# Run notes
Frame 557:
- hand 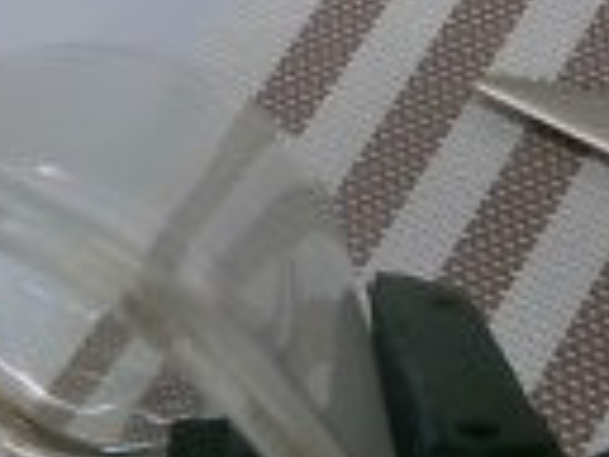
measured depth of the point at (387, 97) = 19 centimetres
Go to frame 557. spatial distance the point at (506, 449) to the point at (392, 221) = 10 centimetres
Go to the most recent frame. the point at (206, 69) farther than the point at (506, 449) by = 12 centimetres
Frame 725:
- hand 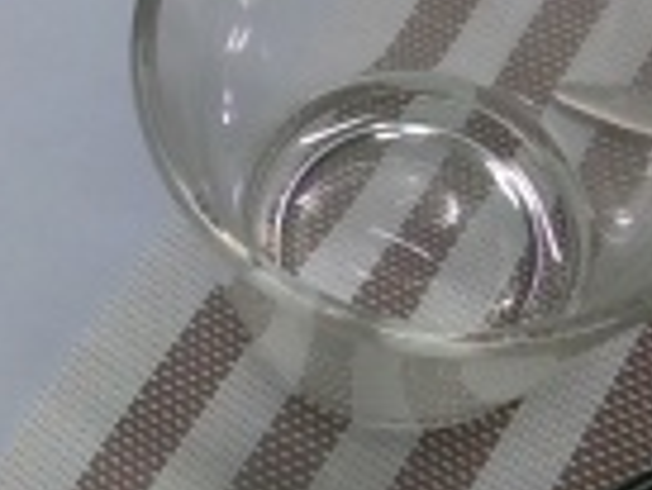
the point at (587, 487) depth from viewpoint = 19 centimetres
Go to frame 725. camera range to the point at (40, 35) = 21 centimetres
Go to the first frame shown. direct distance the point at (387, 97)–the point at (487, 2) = 3 centimetres
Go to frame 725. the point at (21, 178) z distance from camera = 20 centimetres
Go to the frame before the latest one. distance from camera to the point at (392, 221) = 18 centimetres
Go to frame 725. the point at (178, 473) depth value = 18 centimetres
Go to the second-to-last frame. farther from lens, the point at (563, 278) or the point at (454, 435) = the point at (563, 278)
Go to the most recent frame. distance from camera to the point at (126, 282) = 20 centimetres
